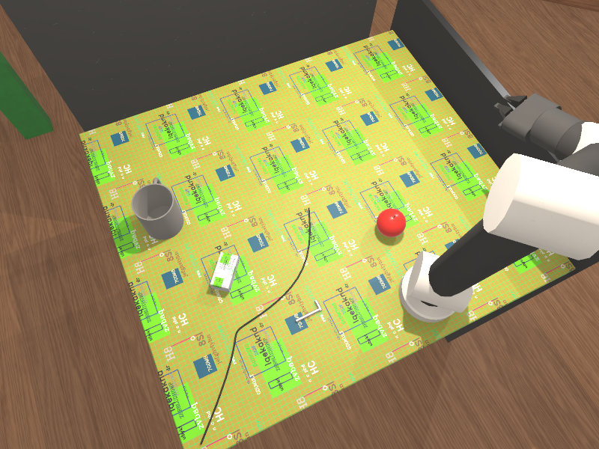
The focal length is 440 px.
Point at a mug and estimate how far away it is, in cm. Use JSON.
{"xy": [155, 207], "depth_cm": 106.9}
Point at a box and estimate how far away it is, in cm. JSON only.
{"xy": [224, 272], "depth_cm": 98.3}
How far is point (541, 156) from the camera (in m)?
1.01
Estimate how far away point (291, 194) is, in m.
1.11
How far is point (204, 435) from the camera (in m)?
0.87
